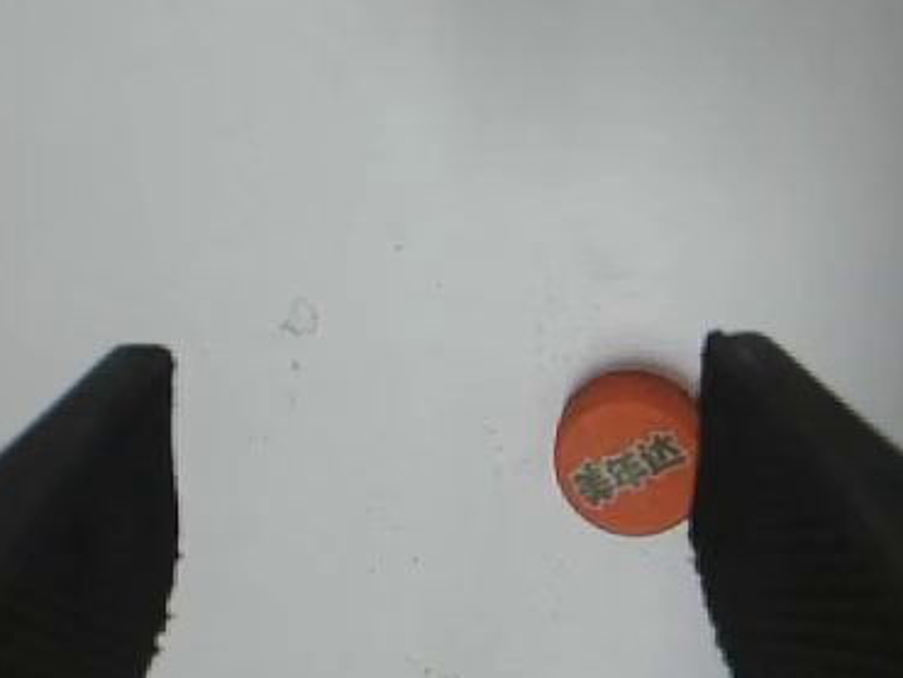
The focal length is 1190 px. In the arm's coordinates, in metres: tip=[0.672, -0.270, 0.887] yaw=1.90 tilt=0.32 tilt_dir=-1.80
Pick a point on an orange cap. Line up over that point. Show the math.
Orange cap: pixel (625, 454)
Going straight down, the gripper lands at: (588, 167)
Error right in the image ≈ 0.010 m
Error up in the image ≈ -0.053 m
Image right, in the arm's axes = (cos(yaw), sin(yaw)) = (cos(1.90), sin(1.90)) = (-0.323, 0.946)
Image up, in the arm's axes = (-sin(yaw), cos(yaw)) = (-0.946, -0.323)
Move = error right × image right + error up × image up = 0.010 × (-0.323, 0.946) + (-0.053) × (-0.946, -0.323) = (0.047, 0.027) m
New position = tip + move = (0.672, -0.270) + (0.047, 0.027) = (0.719, -0.243) m
Length of the move = √(0.047² + 0.027²) = 0.054 m
Lined up already (within 0.02 m)? 0.054 ≥ 0.02, so no
